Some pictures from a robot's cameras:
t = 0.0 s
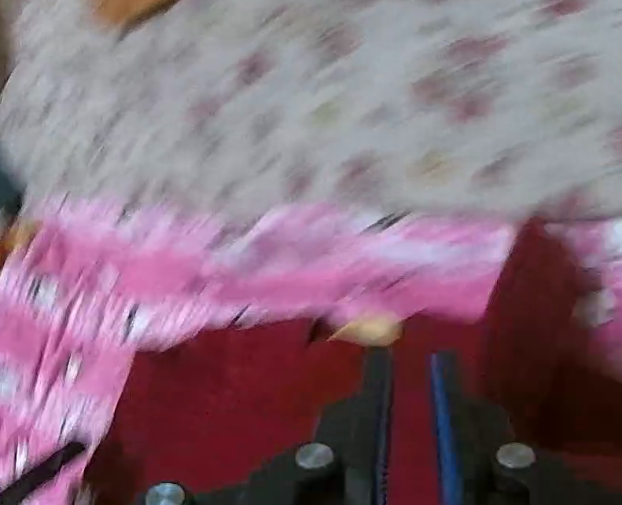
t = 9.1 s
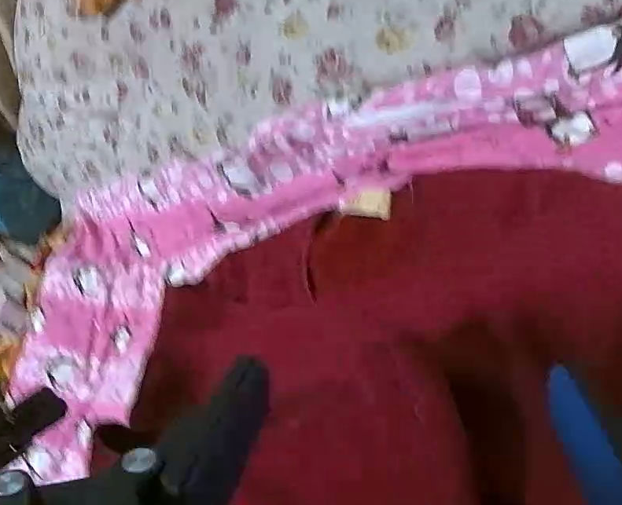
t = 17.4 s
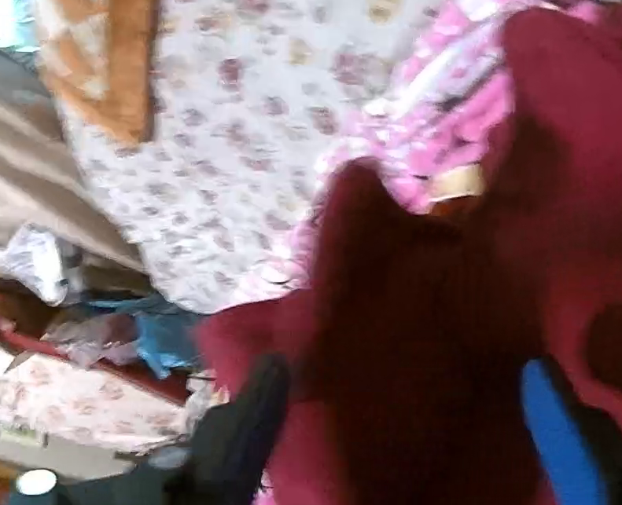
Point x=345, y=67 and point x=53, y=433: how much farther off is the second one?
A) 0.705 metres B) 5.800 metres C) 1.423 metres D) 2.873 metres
C)
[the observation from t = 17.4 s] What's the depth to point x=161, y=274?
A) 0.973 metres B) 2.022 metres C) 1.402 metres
A)
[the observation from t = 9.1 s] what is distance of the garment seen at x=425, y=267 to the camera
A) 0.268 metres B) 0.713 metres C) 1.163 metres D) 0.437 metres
A)
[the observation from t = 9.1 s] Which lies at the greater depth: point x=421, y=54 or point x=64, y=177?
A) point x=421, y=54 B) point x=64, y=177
B)
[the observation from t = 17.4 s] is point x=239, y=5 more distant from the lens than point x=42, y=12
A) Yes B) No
B)
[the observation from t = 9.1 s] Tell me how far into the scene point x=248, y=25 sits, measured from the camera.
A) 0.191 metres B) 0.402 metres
B)
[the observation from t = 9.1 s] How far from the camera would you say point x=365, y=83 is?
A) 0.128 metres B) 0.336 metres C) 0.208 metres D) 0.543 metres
B)
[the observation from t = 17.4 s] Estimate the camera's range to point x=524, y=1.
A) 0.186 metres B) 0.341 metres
A)
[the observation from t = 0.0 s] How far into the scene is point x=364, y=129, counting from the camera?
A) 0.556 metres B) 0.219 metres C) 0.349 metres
C)
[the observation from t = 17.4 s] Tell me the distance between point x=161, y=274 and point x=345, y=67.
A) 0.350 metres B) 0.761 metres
B)
